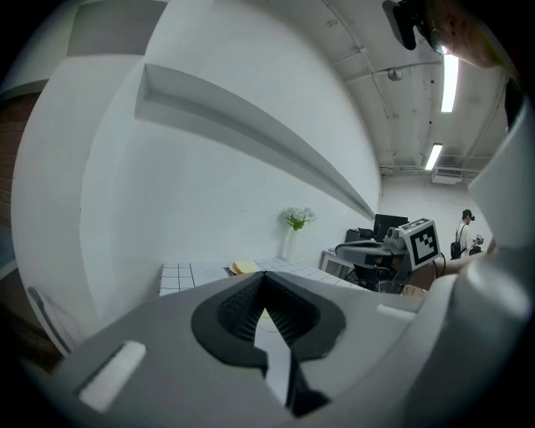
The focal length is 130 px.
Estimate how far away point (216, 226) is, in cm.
55.6
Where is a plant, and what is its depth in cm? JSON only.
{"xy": [296, 217], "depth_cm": 75.2}
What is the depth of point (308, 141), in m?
0.651
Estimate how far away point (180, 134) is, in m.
0.411
